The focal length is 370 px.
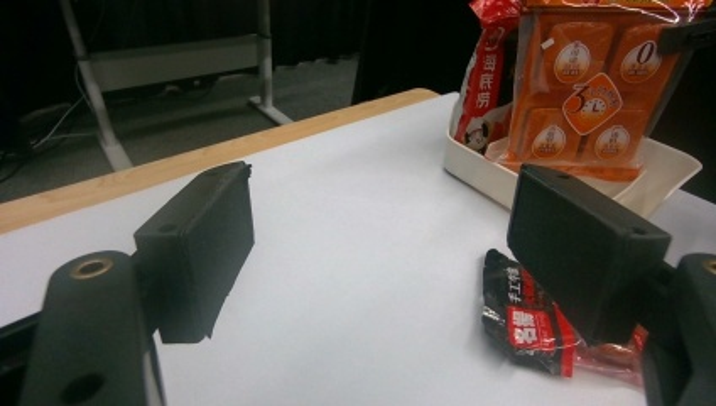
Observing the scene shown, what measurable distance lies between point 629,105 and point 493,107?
13.0 cm

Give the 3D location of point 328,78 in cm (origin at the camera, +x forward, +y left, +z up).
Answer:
(245.0, 19.6, 83.3)

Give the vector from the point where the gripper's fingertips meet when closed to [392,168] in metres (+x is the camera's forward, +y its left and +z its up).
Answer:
(0.365, -0.040, 0.040)

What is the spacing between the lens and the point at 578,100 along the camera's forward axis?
36.9 centimetres

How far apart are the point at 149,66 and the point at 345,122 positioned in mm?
1336

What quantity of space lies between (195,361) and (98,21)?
6.415 feet

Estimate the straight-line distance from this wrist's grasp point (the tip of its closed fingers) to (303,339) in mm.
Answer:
201

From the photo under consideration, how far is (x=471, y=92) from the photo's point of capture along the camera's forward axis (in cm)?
40.8

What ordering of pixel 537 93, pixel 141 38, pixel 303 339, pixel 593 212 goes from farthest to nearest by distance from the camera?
pixel 141 38, pixel 537 93, pixel 303 339, pixel 593 212

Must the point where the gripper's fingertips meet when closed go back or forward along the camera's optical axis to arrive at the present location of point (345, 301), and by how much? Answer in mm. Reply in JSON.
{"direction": "forward", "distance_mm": 195}

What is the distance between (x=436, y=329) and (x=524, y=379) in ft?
0.232

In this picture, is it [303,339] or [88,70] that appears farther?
[88,70]

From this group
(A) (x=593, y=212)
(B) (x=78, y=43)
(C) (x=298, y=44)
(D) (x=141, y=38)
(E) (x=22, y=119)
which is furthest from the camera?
(C) (x=298, y=44)

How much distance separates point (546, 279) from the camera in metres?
0.092

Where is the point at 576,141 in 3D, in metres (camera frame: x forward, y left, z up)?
(0.390, -0.234, 0.066)

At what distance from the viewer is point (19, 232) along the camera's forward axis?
1.048 feet

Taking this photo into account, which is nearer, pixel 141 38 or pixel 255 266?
pixel 255 266

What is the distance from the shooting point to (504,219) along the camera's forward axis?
41.5 centimetres

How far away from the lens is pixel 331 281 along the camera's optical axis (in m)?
0.318

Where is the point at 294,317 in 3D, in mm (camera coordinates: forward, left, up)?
(286, 49, -89)

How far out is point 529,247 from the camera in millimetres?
98

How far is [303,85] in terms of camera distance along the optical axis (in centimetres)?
229.8

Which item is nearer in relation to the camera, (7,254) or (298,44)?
(7,254)

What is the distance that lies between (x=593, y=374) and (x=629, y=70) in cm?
28.1

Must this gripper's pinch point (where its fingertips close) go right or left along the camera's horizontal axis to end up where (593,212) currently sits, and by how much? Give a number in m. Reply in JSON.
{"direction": "right", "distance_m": 0.046}

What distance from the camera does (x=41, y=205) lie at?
36.1cm

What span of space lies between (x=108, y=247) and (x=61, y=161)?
4.960 ft
